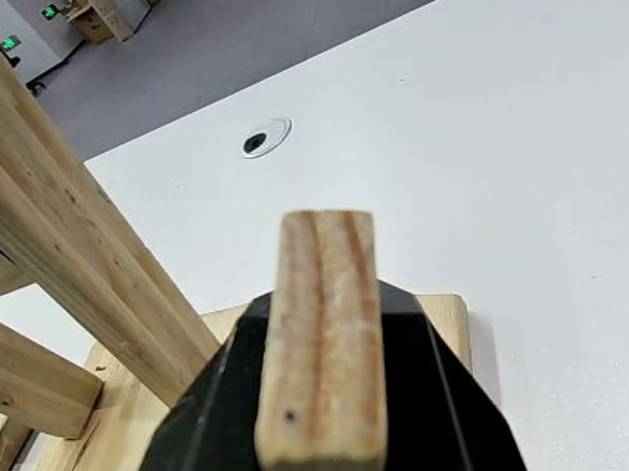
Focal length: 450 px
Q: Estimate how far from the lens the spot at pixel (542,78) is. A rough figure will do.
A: Looks like 30cm.
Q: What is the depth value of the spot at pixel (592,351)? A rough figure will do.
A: Looks like 18cm.
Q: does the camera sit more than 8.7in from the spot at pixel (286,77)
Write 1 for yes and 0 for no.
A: 1
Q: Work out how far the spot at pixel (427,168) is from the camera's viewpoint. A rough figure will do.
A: Depth: 30cm.
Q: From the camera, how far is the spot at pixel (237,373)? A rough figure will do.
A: Around 7cm.
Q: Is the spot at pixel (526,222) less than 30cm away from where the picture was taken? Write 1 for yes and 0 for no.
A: 1
